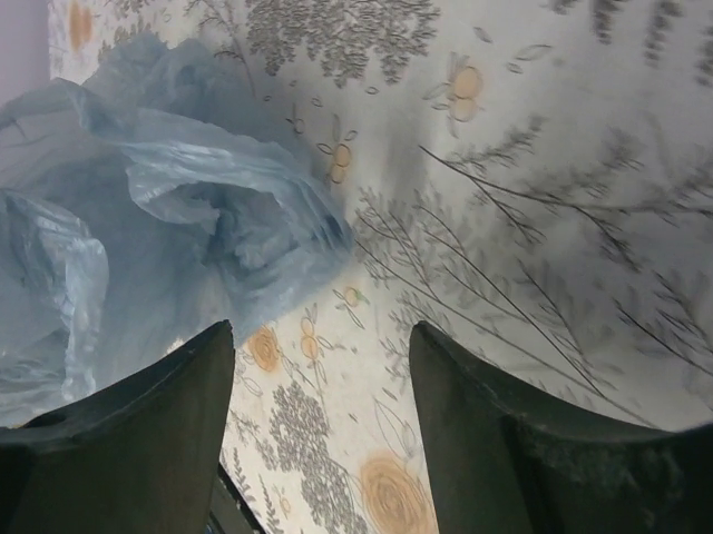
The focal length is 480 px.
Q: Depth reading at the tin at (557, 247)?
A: can't see any tin
Q: What's the distance to the bag at (69, 246) from the camera position?
A: ~14.1 cm
